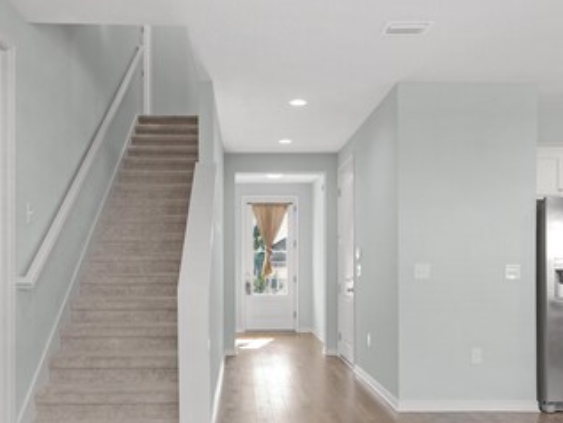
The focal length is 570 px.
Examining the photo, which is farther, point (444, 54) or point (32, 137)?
point (444, 54)

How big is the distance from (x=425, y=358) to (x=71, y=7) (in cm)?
345

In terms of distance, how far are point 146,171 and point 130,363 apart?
7.30 ft

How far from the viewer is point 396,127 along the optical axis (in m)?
4.65

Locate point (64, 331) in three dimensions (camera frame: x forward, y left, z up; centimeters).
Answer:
(367, 146, -81)

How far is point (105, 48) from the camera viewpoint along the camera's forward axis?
518 centimetres

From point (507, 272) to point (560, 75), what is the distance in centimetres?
154

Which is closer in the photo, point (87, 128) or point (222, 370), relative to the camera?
point (87, 128)

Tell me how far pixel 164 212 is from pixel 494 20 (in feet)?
9.20

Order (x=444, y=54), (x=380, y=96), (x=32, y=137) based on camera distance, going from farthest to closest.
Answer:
(x=380, y=96)
(x=444, y=54)
(x=32, y=137)

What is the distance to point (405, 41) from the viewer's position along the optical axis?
3.79m

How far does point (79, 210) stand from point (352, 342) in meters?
3.44

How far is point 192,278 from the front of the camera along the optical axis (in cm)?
316

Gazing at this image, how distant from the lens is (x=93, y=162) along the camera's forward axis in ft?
14.3

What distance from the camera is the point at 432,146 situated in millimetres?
4618

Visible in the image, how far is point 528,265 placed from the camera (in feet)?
15.0

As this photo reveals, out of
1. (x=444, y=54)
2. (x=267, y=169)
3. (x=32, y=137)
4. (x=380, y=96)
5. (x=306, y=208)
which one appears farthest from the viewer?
(x=306, y=208)

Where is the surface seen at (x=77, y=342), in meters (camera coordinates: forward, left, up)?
(3.62, 1.36, -0.87)

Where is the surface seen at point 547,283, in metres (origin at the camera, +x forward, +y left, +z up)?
(4.51, -2.07, -0.57)

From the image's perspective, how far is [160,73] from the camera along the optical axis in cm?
743

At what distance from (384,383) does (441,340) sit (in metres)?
0.69

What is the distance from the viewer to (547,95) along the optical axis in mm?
5028

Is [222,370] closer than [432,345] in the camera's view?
No
